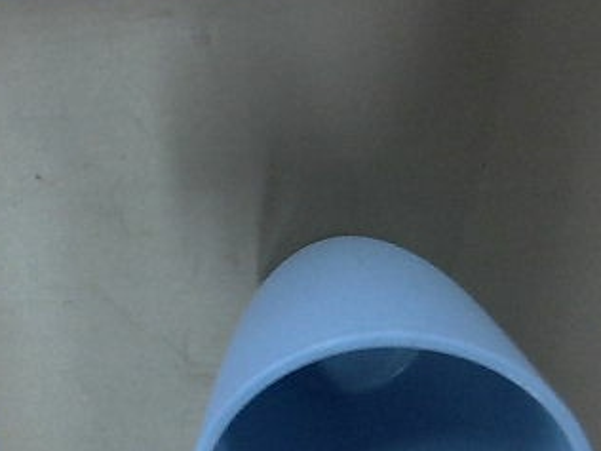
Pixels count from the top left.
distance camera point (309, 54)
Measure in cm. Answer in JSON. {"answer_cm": 23.7}
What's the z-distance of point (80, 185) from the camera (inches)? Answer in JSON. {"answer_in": 9.7}
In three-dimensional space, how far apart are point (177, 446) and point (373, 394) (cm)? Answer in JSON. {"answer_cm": 6.5}
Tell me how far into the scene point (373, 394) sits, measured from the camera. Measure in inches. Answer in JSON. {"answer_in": 10.0}
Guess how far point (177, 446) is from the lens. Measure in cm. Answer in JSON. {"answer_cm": 27.1}
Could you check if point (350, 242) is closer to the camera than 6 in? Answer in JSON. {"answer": false}
